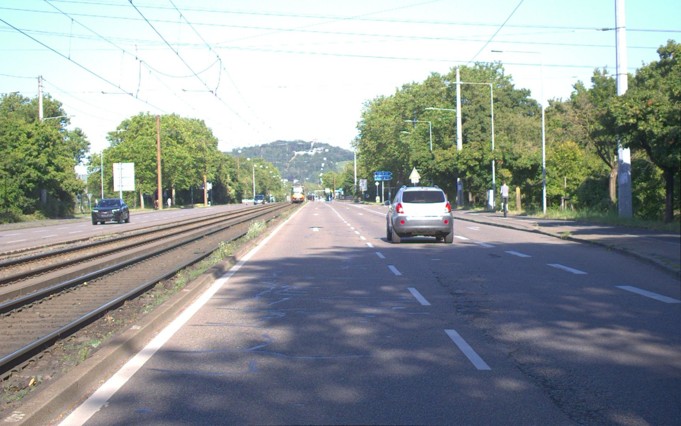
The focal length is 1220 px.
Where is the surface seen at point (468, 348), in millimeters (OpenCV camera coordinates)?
(1324, 1402, 12315)

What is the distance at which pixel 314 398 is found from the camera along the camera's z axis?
9.31m

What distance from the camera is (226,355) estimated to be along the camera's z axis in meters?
11.8

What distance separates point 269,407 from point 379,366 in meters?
2.24

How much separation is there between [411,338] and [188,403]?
14.5 ft

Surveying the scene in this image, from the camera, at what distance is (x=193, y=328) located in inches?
555

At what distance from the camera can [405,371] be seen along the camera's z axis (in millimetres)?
10771

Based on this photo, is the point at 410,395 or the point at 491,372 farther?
the point at 491,372

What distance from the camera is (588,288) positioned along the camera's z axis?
19210mm

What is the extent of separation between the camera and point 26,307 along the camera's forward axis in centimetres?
1738

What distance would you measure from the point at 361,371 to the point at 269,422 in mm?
2439

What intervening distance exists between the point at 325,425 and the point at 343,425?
0.41ft

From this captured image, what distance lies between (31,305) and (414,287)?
6097 mm

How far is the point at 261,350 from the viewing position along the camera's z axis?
12.0 metres

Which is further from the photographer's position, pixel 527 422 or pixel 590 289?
pixel 590 289

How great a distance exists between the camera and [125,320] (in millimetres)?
15559

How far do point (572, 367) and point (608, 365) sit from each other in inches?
14.2

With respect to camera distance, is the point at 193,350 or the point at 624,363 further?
the point at 193,350

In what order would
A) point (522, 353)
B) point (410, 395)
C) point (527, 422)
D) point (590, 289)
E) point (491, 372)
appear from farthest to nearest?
point (590, 289)
point (522, 353)
point (491, 372)
point (410, 395)
point (527, 422)

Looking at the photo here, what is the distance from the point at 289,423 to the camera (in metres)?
8.33

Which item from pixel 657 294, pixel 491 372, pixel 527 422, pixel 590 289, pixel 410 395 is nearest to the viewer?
pixel 527 422

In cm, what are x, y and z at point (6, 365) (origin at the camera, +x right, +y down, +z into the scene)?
(-334, 157, 1225)

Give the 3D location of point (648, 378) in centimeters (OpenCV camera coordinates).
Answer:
(259, 141, 1016)
